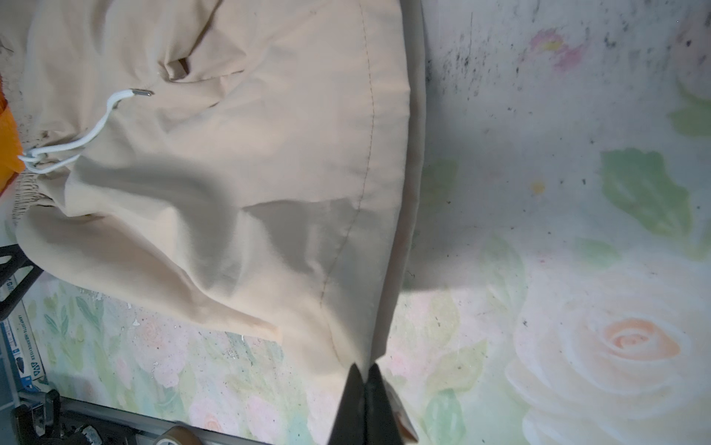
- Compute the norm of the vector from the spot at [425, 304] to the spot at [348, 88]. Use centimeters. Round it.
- about 15cm
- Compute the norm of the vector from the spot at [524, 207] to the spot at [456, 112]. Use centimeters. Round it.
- about 7cm
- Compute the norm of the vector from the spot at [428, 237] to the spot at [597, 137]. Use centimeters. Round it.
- about 10cm
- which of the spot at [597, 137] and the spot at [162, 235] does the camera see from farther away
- the spot at [162, 235]
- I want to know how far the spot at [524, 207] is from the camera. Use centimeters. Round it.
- about 15cm
